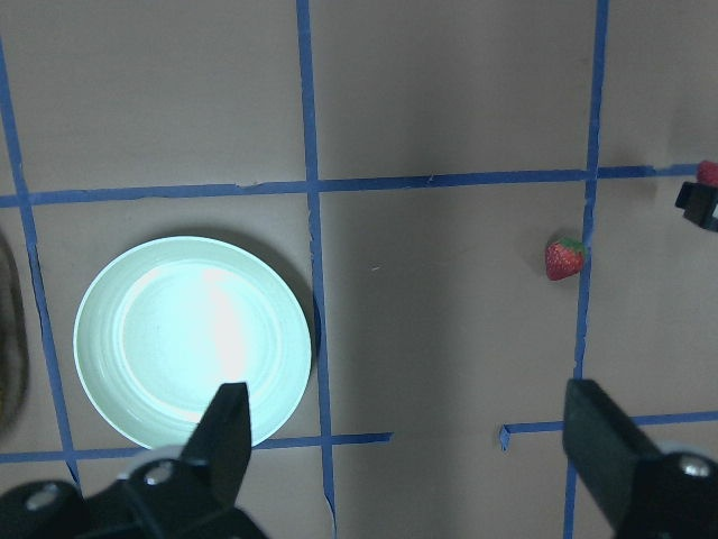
Operator: How far away from the viewer does the spot at pixel (64, 500) sit? Give it in cm. Answer in JSON.
Robot: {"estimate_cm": 9.3}
Operator: Work out how far the spot at pixel (491, 226) is from the camera's viewpoint. Give it in cm. Answer in JSON.
Robot: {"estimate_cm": 46.0}
Operator: Could you estimate how far the spot at pixel (687, 318) is from the camera? Give it in cm. Answer in JSON.
Robot: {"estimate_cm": 49.0}
Operator: Depth reading at the spot at pixel (187, 33)? Give it in cm. Answer in JSON.
Robot: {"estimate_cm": 41.6}
Operator: What's farther from the viewpoint: the spot at pixel (375, 462) or the spot at pixel (28, 45)? Answer in JSON.
Robot: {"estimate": "spot at pixel (375, 462)"}
Operator: Report the depth value at the spot at pixel (237, 32). Give it in cm. Answer in JSON.
Robot: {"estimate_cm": 41.7}
